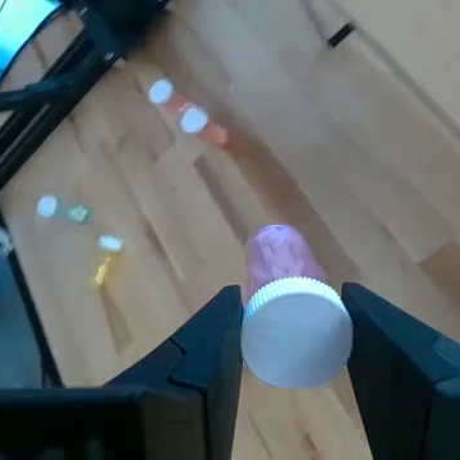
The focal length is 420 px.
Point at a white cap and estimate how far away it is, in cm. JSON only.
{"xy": [297, 325], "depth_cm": 9.2}
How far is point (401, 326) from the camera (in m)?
0.079
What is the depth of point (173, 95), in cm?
52.5
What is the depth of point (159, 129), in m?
0.527
